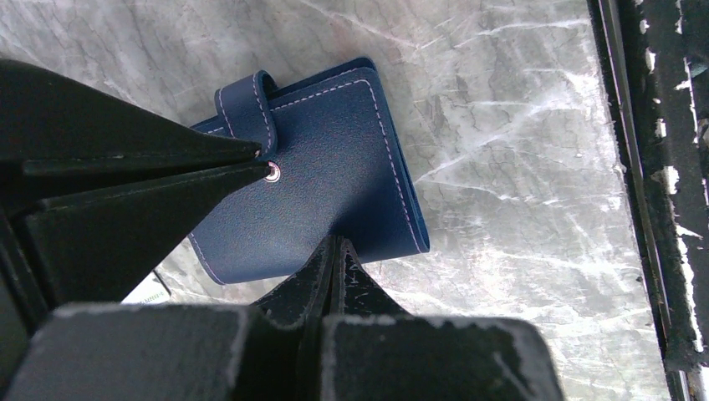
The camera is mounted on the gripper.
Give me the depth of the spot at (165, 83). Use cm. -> 16.2cm from the camera.
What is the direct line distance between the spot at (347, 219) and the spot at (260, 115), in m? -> Approximately 0.051m.
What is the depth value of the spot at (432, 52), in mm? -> The camera is 128mm from the spot at (432, 52).
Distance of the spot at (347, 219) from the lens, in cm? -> Maybe 14.3cm.
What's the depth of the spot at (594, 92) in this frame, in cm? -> I'd say 11.9cm.
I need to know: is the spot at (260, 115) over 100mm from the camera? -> yes
